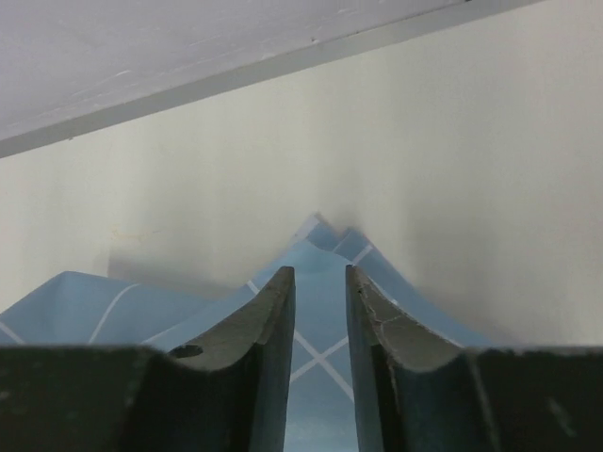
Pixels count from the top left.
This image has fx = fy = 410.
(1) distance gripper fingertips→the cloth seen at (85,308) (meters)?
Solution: ~0.182 metres
